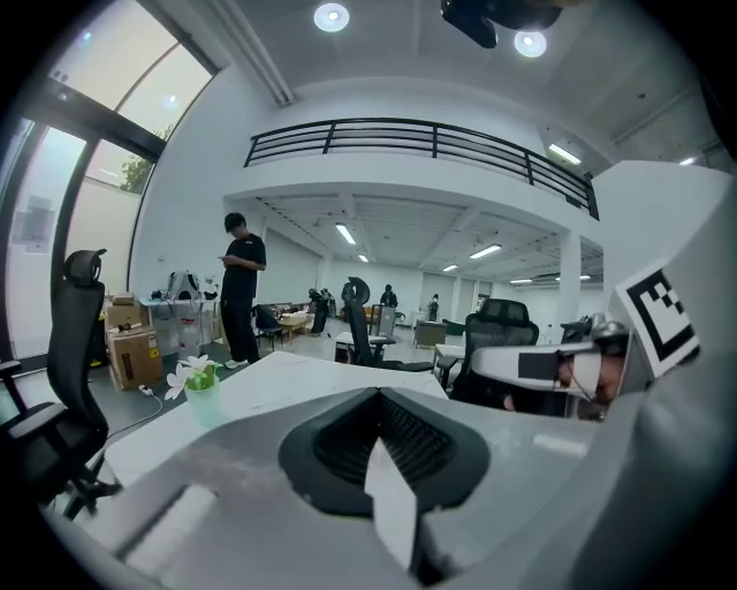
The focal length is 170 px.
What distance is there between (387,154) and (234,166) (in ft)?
8.359

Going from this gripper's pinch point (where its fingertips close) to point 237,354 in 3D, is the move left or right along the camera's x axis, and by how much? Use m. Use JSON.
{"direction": "left", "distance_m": 1.546}

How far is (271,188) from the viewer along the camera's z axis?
2000 millimetres

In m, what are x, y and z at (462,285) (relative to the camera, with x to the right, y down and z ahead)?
(2.781, -0.426, 5.026)

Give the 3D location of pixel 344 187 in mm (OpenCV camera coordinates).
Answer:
(-352, -1424, 1975)

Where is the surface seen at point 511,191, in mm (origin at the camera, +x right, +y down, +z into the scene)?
(1736, -1338, 1616)

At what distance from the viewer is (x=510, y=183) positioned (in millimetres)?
1605

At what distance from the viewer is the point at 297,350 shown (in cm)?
314.5

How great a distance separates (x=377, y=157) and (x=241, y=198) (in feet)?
8.167

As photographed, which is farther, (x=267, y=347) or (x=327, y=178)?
(x=267, y=347)

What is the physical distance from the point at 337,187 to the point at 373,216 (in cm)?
129.6

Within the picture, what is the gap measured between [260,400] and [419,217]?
3.314 meters

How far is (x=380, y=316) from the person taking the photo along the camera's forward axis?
14.655ft

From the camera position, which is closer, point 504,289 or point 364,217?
point 364,217

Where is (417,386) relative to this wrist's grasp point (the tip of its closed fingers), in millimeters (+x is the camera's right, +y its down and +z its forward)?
(167, 289, 514)

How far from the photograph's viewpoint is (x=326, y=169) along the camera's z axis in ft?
6.087

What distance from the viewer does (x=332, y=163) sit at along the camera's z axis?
1839 millimetres

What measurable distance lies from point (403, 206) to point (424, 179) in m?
0.945

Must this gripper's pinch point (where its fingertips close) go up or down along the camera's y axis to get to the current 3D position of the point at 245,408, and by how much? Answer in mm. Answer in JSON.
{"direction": "down", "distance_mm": 236}

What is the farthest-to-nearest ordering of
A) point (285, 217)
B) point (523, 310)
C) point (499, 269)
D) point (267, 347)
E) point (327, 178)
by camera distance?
point (499, 269), point (285, 217), point (267, 347), point (327, 178), point (523, 310)

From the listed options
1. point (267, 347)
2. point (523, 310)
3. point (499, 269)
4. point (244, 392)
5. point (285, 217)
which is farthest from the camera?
point (499, 269)

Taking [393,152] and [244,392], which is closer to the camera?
[244,392]

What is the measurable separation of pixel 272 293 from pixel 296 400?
4.189 meters

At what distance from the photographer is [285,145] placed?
2100 millimetres

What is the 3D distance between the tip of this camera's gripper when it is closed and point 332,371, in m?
0.638

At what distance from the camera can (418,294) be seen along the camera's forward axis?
5.277 m

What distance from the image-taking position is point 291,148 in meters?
2.096
